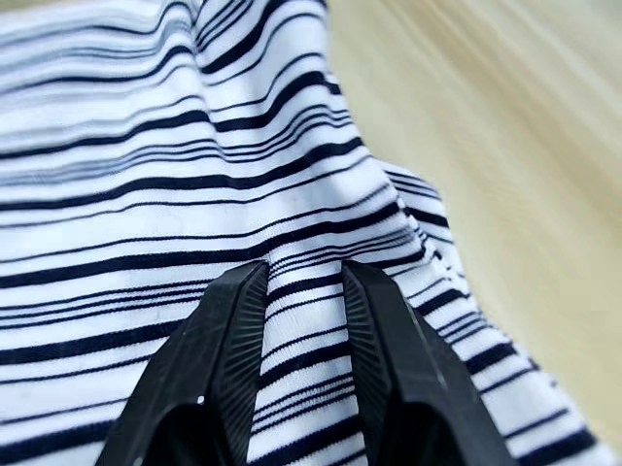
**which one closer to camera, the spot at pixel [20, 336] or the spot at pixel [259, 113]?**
spot at pixel [20, 336]

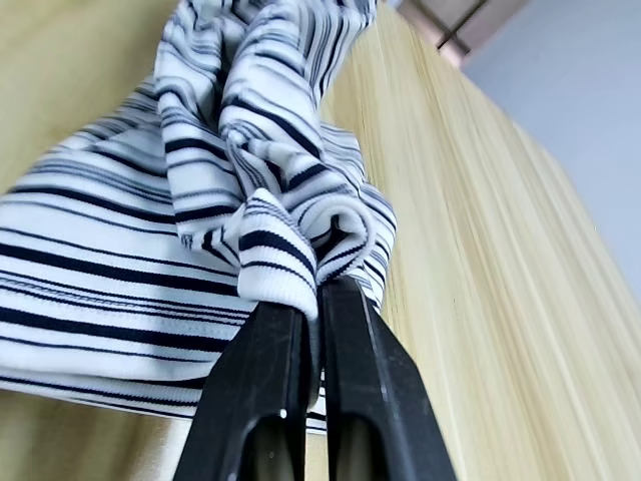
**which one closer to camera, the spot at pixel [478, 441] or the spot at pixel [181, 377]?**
spot at pixel [181, 377]

